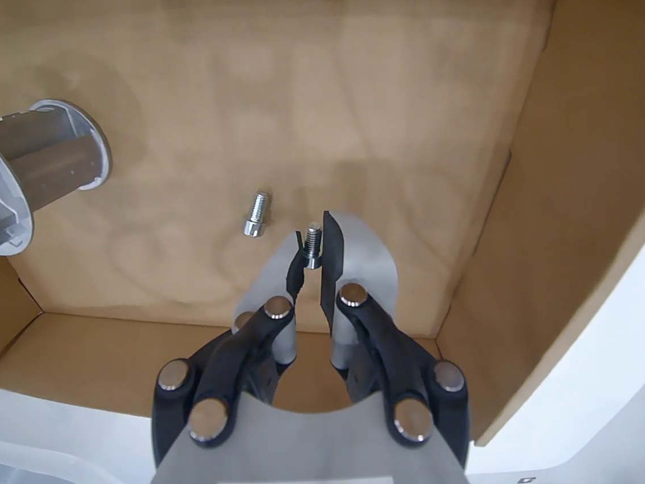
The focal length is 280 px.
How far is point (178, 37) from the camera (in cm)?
11.2
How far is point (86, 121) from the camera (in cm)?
12.7
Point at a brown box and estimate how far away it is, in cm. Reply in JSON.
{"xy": [366, 88], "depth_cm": 11.9}
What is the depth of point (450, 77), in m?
0.114
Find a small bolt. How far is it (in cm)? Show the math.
Location: (313, 237)
Endpoints: (311, 269), (313, 222)
Span in the image = sqrt((313 - 311)^2 + (269 - 222)^2) = 47 px
True span ≈ 2.1 cm
Depth = focal length * true span / span in the image = 280 * 2.1 / 47 = 12.5 cm
